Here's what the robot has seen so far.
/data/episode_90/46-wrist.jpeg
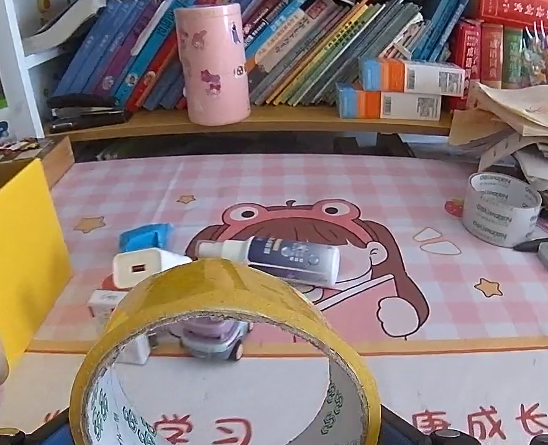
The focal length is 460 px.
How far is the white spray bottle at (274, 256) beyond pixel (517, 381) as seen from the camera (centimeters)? The gap is 8.4 centimeters.
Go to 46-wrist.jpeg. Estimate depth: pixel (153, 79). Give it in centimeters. Roughly 63.8 centimeters.
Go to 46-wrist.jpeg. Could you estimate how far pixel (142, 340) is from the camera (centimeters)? It's 29.5 centimeters away.
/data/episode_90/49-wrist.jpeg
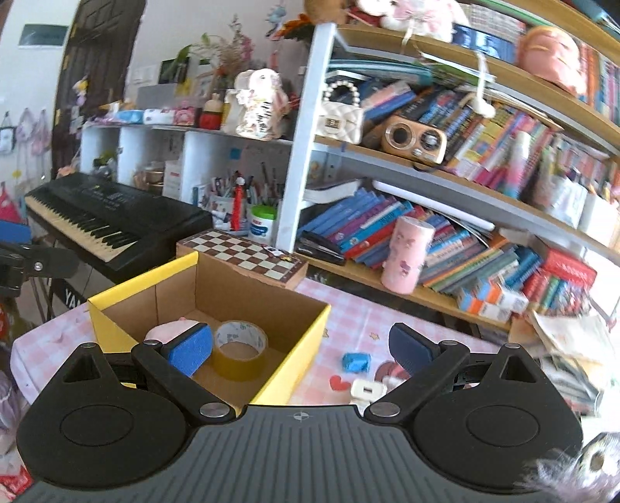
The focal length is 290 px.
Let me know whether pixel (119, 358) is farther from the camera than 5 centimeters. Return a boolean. true
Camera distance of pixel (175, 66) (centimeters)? 91.4 centimeters.
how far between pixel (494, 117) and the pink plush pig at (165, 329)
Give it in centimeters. Around 75.8 centimeters.
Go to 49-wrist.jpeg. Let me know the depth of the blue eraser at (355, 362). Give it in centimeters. 41.8 centimeters.
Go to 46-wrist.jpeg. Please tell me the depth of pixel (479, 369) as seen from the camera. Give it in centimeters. The depth is 28.7 centimeters.
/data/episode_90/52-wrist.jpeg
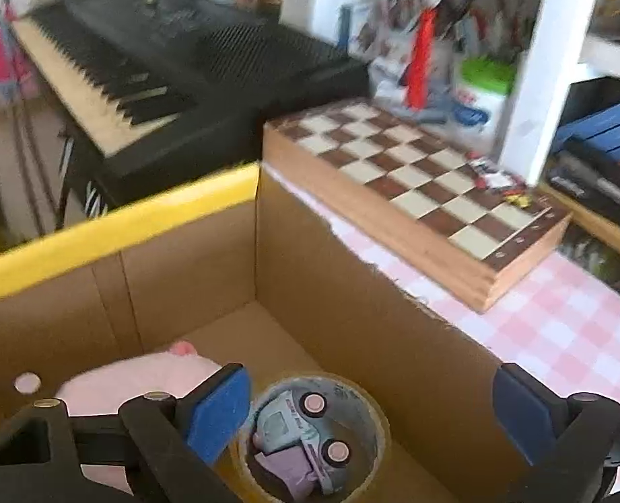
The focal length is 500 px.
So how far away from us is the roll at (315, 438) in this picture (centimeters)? I'd estimate 24.3 centimeters.
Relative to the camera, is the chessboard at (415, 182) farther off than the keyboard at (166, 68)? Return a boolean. false
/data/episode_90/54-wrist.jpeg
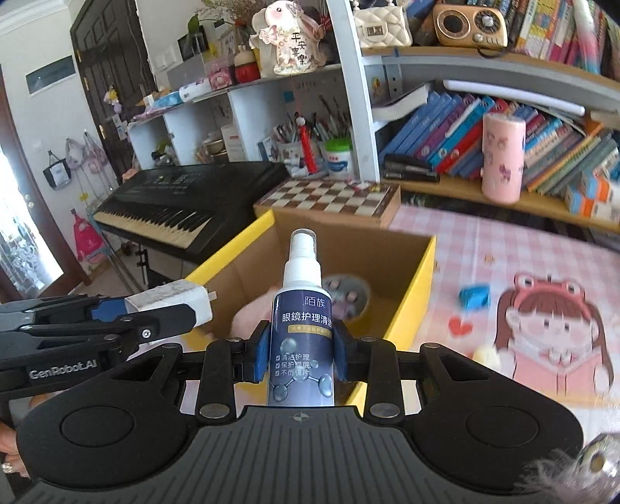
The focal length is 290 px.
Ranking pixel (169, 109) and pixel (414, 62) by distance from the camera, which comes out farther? Pixel (169, 109) is further.
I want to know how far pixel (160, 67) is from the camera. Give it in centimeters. Looks like 109.1 centimeters.
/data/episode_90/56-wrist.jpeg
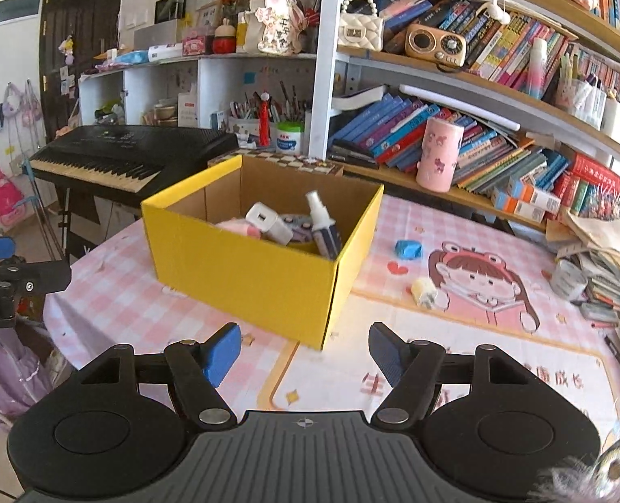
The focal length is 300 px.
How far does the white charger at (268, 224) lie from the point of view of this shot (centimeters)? 35.4 centimeters.
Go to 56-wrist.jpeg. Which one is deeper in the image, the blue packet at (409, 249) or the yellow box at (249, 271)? The farther one is the blue packet.
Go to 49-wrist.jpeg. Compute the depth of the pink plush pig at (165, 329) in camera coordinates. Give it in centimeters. About 32.9 centimeters.
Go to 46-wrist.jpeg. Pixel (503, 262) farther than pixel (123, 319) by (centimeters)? Pixel (503, 262) is 29.9 centimeters farther back.
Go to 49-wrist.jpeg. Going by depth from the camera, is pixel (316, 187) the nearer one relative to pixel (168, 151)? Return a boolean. true
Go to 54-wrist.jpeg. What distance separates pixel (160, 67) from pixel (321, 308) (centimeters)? Estimated: 153.3 centimeters.
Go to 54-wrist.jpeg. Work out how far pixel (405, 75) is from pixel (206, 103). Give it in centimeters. Just about 81.8 centimeters.
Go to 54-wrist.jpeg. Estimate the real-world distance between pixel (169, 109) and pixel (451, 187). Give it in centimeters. About 96.8 centimeters.
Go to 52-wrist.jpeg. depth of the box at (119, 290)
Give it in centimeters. 28.2 centimeters, roughly.
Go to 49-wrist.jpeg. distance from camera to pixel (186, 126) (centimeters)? The camera is 79.1 centimeters from pixel (186, 126).
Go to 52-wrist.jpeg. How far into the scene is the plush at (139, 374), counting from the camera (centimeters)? Its depth is about 24.0 centimeters.
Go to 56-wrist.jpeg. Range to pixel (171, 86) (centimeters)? Roughly 104.8 centimeters from the viewpoint.
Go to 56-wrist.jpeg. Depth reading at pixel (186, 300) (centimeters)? I'd estimate 34.7 centimeters.
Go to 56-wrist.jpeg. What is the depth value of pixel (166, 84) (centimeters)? About 104.0 centimeters.
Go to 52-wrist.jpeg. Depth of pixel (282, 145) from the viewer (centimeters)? It's roughly 48.9 centimeters from the lens.
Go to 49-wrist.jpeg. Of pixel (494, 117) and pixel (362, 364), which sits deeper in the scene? Pixel (494, 117) is further.
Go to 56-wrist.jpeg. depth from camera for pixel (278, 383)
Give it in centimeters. The camera is 27.0 centimeters from pixel (278, 383).
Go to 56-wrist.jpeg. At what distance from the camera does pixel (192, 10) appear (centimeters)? Around 83.9 centimeters.
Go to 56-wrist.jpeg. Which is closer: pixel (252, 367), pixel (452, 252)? Pixel (252, 367) sits closer.
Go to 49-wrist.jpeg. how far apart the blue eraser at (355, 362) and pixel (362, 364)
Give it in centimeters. approx 1.3 centimeters
